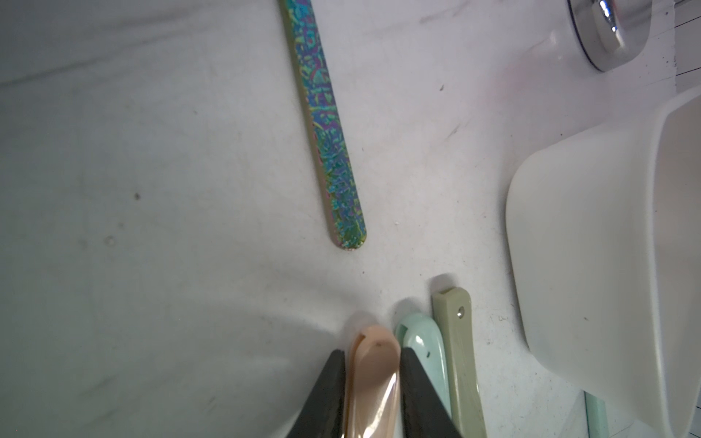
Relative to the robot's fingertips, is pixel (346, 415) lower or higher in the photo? Lower.
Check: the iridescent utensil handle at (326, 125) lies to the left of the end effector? Yep.
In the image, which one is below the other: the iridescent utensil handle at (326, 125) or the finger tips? The finger tips.
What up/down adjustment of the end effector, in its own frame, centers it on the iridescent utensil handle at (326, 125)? Up by 7.7 cm.
